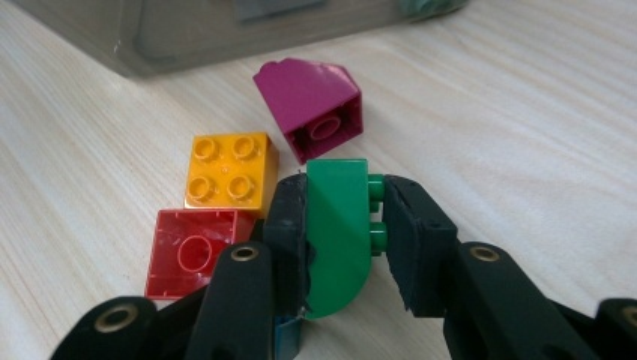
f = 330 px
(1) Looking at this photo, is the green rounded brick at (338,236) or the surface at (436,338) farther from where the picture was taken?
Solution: surface at (436,338)
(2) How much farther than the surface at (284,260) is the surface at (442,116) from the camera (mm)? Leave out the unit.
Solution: 66
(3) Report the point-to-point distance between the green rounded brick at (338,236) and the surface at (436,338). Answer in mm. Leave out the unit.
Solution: 57
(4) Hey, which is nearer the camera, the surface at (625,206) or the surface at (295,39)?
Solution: surface at (625,206)
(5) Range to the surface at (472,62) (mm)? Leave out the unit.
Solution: 147
